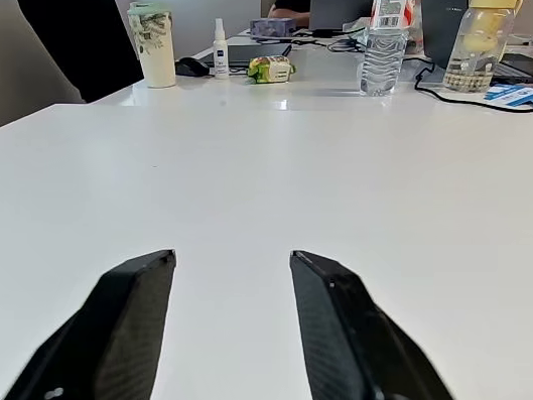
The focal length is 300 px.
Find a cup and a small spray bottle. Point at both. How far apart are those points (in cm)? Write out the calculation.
Cup: pixel (151, 45), depth ≈ 65.6 cm
Small spray bottle: pixel (221, 47), depth ≈ 73.8 cm
Offset across the image ≈ 15.2 cm
Depth offset = 73.8 - 65.6 = 8.2 cm
Distance = √(offset across the image² + depth offset²) = √(15.2² + 8.2²) = 17.3 cm
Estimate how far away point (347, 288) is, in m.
0.069
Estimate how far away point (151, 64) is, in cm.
68.5
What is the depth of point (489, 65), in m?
0.545
